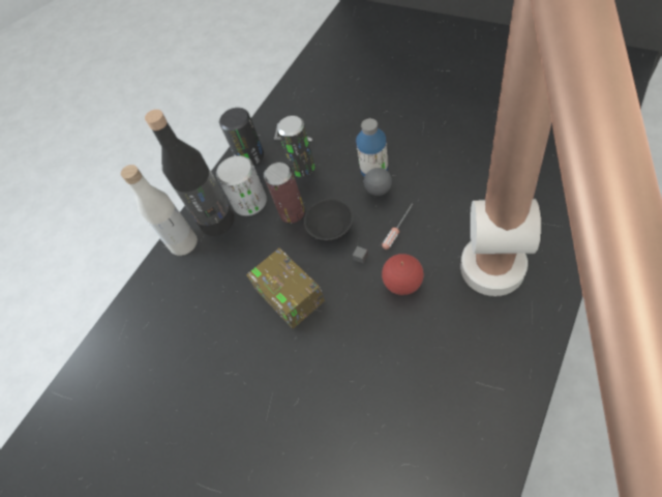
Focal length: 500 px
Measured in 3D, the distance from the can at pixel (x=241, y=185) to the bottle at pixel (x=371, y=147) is 26 cm.
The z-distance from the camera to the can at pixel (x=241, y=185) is 97 cm.
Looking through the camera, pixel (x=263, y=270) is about 91 cm away.
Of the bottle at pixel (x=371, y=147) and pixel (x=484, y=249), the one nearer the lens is pixel (x=484, y=249).
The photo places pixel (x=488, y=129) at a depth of 108 cm.
